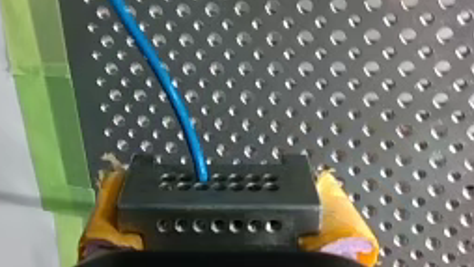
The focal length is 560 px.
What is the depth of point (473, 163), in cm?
35.0
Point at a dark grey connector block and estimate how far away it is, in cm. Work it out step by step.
Location: (219, 195)
Endpoints: (118, 202), (318, 202)
Size in the image = 318 - 118 = 200 px
Actual size ≈ 4.2 cm
Distance = focal length × actual size / size in the image = 560 × 4.2 / 200 = 11.8 cm
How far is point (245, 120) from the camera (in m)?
0.385
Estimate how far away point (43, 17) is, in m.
0.405
